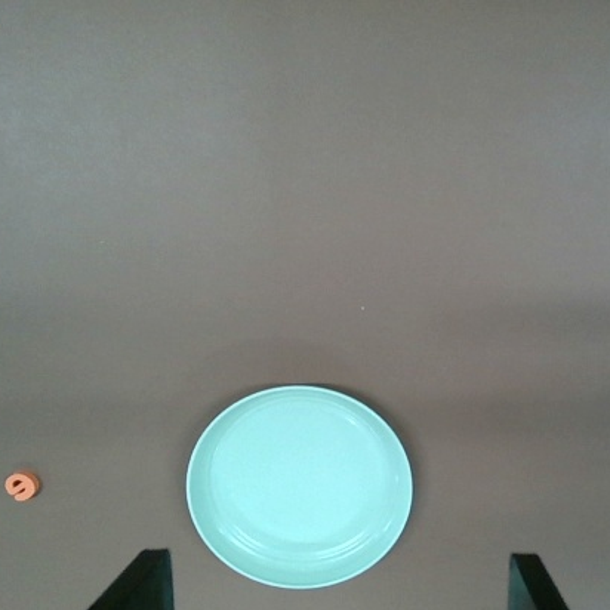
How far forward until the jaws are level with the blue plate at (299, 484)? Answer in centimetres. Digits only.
35.1
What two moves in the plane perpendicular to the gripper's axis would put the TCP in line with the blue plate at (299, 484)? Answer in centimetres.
6.3 to the left / 9.7 down
